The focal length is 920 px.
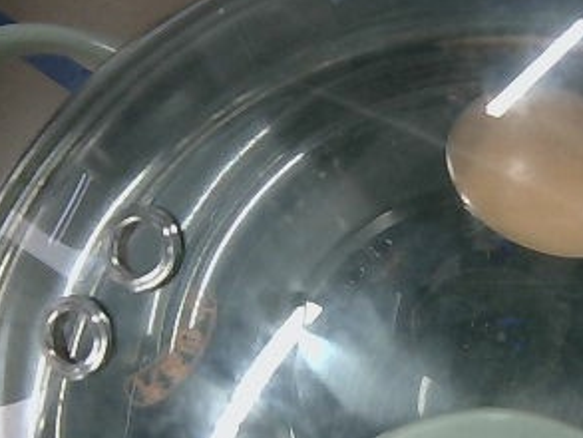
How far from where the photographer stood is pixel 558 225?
0.215m

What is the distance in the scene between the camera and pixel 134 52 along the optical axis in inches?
7.40

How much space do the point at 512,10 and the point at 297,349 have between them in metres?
0.091

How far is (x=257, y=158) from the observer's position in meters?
0.204

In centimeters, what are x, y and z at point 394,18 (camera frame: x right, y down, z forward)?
(2.1, -4.0, 18.8)

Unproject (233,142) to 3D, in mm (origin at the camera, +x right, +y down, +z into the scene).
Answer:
(-12, -16, 202)

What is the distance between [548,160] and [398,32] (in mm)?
46

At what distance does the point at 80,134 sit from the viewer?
19.3cm

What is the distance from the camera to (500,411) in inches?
6.24

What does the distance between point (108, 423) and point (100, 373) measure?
12 mm

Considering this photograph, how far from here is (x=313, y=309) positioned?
21.7cm

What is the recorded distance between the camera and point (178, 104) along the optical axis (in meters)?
0.194

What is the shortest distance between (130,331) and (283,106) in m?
0.061

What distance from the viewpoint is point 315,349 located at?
218 millimetres

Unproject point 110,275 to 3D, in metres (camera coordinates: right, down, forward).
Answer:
(-0.039, 0.012, 0.206)

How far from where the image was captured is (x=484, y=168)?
8.23 inches
